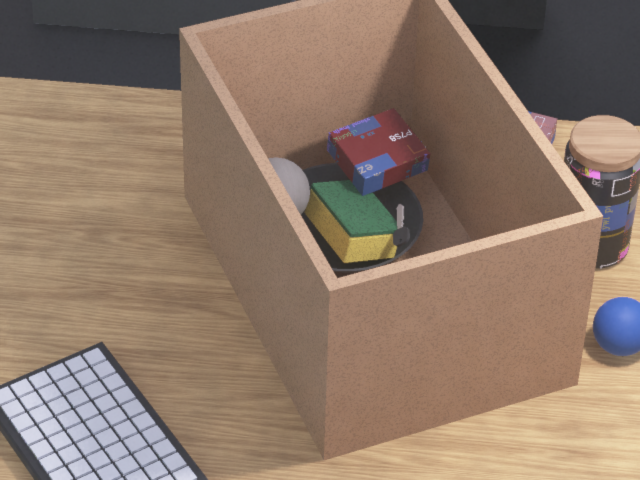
**Depth estimate for the ball @ 618,326, please. Measure in feet.**
Approximately 6.8 ft.

**Checking: how far is the spot at 184,149 from my camera right now, in feet?**
Approximately 7.3 ft.

**How far back from the lens is the key @ 401,231, in feet?**
Approximately 7.0 ft.

**What distance separates the jar @ 608,178 from the camera, in feet?**
Approximately 6.9 ft.

**Between the spot at 135,415 and the key @ 401,231, how far is it, in feet?**
Approximately 1.1 ft.

**I want to know how far the sponge @ 351,221 is from the camera. Measure in feet.**
Approximately 7.0 ft.

